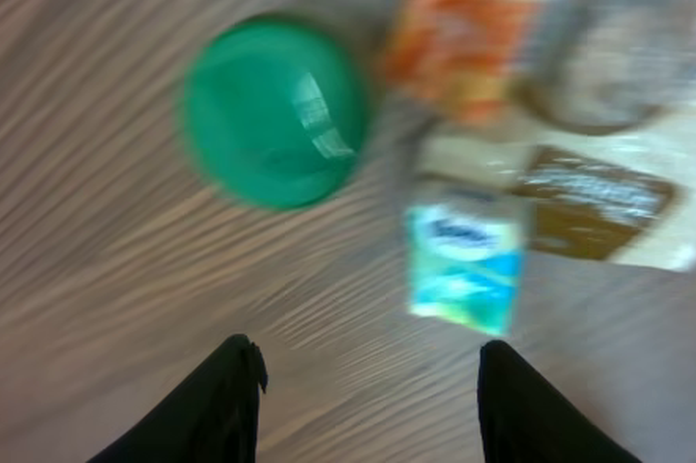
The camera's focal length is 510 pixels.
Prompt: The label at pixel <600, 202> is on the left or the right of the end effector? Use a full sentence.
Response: The side of the gripper that the label at pixel <600, 202> is on is the right.

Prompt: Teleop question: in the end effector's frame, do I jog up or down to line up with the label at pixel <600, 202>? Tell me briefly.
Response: It's down.

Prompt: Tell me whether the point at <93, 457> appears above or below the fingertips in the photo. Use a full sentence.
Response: In the photo, the point at <93, 457> is below the fingertips.

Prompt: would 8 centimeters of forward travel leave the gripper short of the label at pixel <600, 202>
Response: Yes.

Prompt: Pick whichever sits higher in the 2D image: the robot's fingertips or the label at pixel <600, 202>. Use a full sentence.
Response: The label at pixel <600, 202> is higher in the 2D image.

